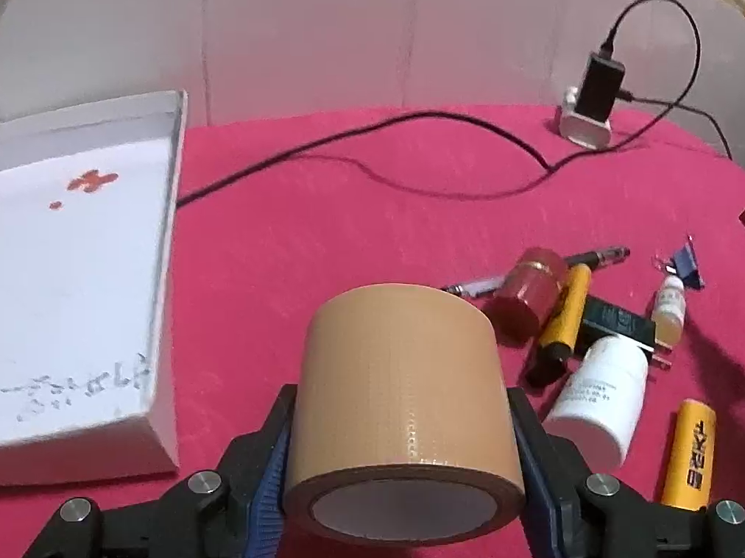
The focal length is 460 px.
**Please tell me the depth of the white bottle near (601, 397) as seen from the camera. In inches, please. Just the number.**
6.2

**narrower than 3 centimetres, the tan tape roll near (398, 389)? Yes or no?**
no

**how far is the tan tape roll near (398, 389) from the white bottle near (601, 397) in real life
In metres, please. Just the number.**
0.109

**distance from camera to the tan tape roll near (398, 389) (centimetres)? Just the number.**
8.4

